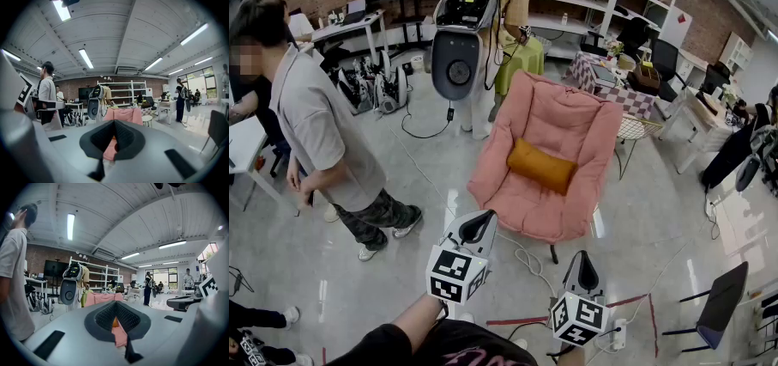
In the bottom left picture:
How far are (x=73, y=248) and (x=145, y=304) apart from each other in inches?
184.51

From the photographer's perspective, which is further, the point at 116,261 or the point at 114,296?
the point at 116,261

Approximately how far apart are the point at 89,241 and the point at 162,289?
7031 millimetres

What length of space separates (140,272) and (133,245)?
4.38 meters

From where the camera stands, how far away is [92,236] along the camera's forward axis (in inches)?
78.22

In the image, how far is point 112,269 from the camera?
3599mm

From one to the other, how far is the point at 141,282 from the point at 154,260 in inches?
120.67

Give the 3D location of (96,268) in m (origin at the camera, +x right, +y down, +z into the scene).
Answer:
(-1.188, -0.369, 3.387)

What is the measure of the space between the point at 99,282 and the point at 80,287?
2.43 meters

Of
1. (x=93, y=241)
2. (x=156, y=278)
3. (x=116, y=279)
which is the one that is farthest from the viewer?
(x=156, y=278)

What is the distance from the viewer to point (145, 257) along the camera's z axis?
3.75 m

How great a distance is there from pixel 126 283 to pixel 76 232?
17.565 feet

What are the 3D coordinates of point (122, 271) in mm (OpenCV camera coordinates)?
(690, -304, 5049)

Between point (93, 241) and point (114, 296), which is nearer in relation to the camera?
point (114, 296)

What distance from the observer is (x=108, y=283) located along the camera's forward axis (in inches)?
139.98

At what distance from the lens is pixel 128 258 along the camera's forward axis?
4.39 m

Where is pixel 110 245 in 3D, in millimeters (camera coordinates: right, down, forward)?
(-222, -1543, 2674)

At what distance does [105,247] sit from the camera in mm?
2928

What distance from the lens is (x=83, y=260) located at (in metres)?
2.90

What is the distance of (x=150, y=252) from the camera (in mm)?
2900

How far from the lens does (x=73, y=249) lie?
2.47 m

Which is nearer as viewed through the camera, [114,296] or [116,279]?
[114,296]

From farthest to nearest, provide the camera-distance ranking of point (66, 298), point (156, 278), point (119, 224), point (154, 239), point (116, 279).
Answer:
point (156, 278)
point (116, 279)
point (154, 239)
point (119, 224)
point (66, 298)
